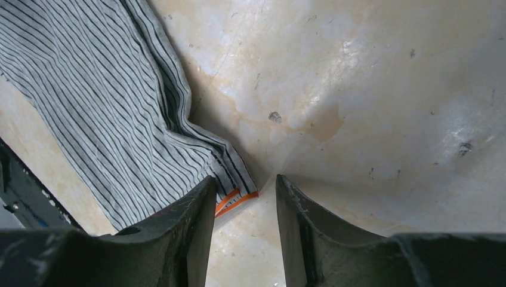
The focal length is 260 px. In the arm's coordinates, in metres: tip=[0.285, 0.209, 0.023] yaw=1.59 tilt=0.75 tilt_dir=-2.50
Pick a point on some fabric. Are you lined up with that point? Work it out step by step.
Fabric: at (90, 63)
Spot straight below the gripper: (247, 179)
Offset right in the picture ≈ -0.145 m
Offset up in the picture ≈ 0.066 m
Picture right, in the arm's axes = (cos(yaw), sin(yaw)) = (cos(1.59), sin(1.59)) = (-0.019, 1.000)
Picture up, in the arm's axes = (-sin(yaw), cos(yaw)) = (-1.000, -0.019)
Move = offset right × picture right + offset up × picture up = -0.145 × (-0.019, 1.000) + 0.066 × (-1.000, -0.019) = (-0.063, -0.146) m
Goal = tip + move = (0.285, 0.209) + (-0.063, -0.146) = (0.222, 0.063) m
Distance to move = √((-0.063)² + (-0.146)²) = 0.159 m
Lined up (within 0.02 m)? 0.159 ≥ 0.02, so no
